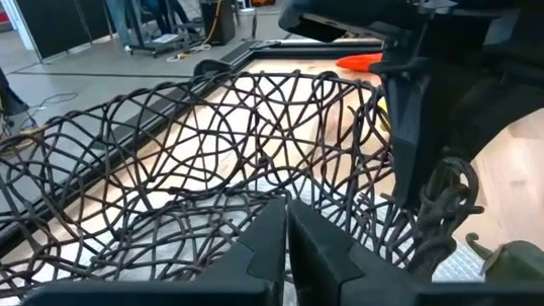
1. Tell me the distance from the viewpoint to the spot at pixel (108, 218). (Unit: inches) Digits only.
13.0
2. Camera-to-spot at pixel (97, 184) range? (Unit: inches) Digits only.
15.2
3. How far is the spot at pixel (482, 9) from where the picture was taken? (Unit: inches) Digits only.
5.7
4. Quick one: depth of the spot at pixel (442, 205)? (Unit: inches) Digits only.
6.3
